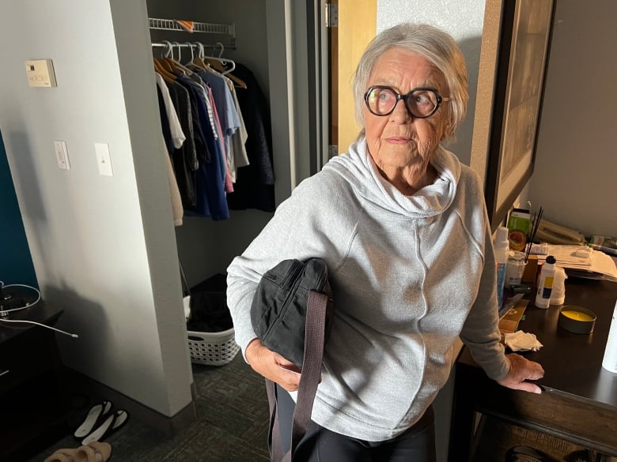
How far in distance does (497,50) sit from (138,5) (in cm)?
108

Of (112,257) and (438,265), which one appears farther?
(112,257)

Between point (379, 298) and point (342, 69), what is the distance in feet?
5.97

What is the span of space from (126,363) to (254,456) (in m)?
0.65

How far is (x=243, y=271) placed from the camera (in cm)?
88

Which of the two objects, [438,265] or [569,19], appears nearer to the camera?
[438,265]

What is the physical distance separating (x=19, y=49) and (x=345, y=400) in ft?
5.51

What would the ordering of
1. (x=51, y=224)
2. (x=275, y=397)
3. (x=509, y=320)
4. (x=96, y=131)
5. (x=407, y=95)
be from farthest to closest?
(x=51, y=224) > (x=96, y=131) > (x=509, y=320) > (x=275, y=397) > (x=407, y=95)

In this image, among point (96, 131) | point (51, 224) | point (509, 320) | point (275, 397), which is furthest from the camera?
point (51, 224)

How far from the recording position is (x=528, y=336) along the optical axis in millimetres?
1209

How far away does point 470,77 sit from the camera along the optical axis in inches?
39.7

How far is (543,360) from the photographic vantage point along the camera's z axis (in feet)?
3.74

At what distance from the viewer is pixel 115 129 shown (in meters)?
1.53

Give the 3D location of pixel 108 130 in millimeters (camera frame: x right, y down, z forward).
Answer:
(-665, -334, 1552)

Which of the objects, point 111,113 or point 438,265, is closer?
point 438,265

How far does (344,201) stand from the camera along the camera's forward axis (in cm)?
80

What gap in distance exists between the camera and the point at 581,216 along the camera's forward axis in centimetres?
227

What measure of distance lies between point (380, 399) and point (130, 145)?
3.72 feet

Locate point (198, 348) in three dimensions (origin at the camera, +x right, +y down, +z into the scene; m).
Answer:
(-0.56, 0.60, 2.36)

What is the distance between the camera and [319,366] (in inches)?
28.9

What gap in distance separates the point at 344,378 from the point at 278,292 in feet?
0.76

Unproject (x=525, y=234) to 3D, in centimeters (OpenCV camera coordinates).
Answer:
(80, 1, 171)

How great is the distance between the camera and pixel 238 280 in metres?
0.89
